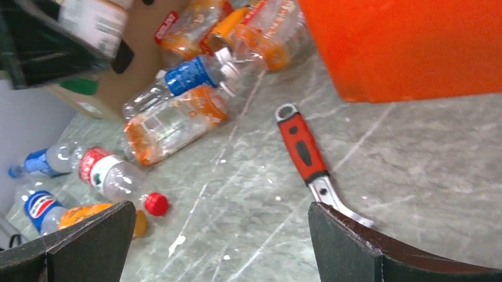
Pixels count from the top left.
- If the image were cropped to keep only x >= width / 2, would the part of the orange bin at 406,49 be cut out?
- no
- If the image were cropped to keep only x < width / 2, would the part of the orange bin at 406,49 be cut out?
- yes
